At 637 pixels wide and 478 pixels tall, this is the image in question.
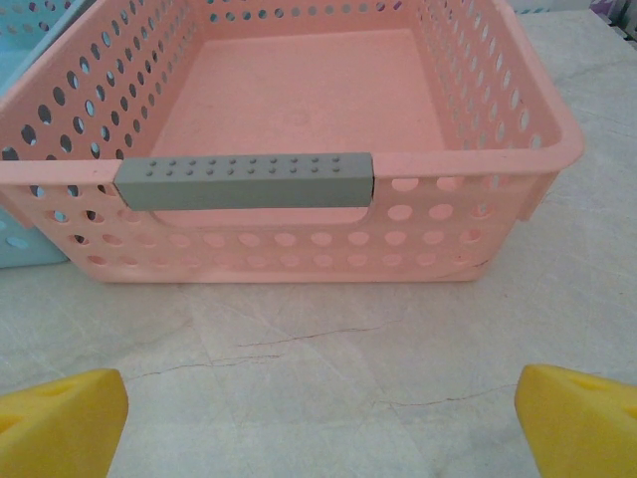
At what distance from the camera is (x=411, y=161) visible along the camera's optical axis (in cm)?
11.5

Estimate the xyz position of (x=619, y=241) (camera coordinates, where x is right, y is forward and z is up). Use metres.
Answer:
(0.152, 0.193, -0.001)

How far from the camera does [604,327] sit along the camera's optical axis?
0.165 meters

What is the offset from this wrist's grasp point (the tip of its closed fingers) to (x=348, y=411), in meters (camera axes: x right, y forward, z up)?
(0.012, 0.058, -0.031)

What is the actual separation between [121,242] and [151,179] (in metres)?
0.056

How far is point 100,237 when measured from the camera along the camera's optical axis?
0.520ft

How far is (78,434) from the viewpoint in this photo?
0.254ft

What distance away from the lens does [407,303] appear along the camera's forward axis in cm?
17.9

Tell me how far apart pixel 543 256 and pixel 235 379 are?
0.513 ft

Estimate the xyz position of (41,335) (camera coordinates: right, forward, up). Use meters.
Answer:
(-0.128, 0.182, -0.044)

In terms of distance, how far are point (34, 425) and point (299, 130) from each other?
0.225 m

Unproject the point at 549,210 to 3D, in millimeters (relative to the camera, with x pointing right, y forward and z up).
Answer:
(127, 208, 16)

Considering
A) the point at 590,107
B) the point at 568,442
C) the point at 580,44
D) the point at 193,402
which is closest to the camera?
the point at 568,442

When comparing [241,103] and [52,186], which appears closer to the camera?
[52,186]

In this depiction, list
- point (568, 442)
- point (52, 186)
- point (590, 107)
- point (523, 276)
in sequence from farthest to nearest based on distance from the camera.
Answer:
point (590, 107)
point (523, 276)
point (52, 186)
point (568, 442)

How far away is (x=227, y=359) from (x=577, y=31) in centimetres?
38.9

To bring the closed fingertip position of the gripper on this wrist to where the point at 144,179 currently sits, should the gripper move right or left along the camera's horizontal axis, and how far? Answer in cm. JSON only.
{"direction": "left", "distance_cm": 5.3}

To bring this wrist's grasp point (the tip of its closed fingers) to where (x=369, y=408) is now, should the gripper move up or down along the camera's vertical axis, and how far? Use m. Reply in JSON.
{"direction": "down", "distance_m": 0.030}

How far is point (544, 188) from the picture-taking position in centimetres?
12.3

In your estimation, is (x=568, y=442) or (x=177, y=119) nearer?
(x=568, y=442)

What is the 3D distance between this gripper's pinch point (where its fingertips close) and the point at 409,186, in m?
0.066

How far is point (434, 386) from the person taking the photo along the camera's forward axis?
0.155m

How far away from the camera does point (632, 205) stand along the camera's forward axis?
0.207m

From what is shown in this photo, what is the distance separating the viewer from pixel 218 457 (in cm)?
14.4

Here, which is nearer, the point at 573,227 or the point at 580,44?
the point at 573,227

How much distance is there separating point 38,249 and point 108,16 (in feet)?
0.448

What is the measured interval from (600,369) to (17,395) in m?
0.191
